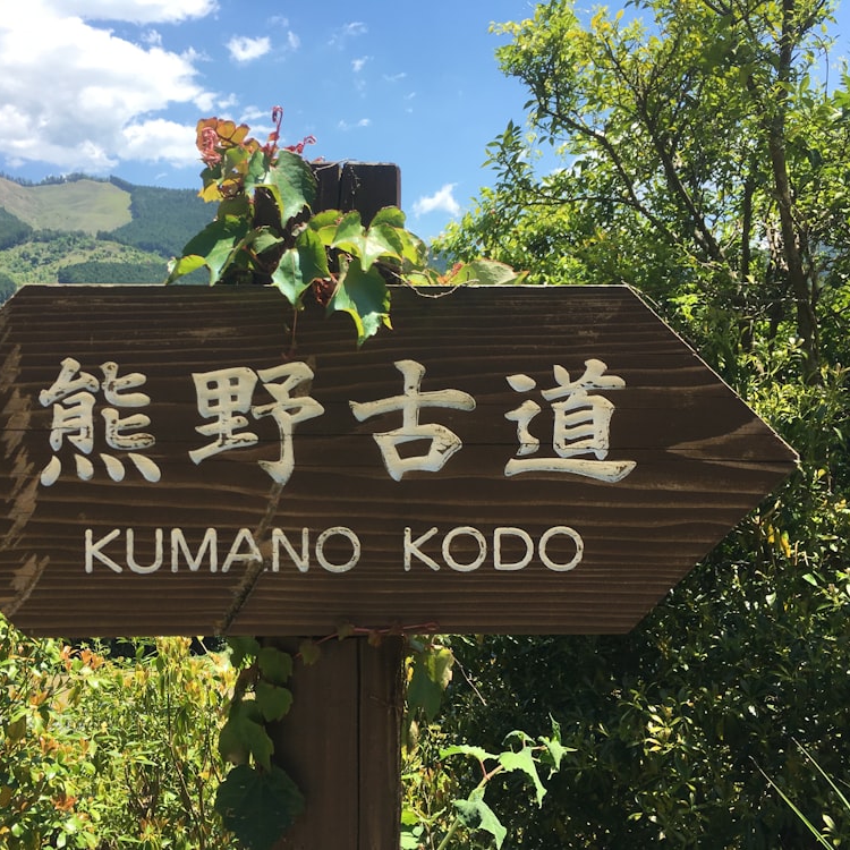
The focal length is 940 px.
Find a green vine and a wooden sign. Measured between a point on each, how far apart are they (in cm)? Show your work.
Green vine: pixel (304, 232), depth ≈ 66.7 cm
Wooden sign: pixel (325, 464), depth ≈ 67.9 cm
Gap across the image ≈ 16.6 cm
Depth gap = 67.9 - 66.7 = 1.2 cm
Total distance = √(gap across the image² + depth gap²) = √(16.6² + 1.2²) = 16.6 cm
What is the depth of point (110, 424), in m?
0.679
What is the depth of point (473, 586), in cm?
68.9
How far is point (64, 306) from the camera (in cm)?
68.3
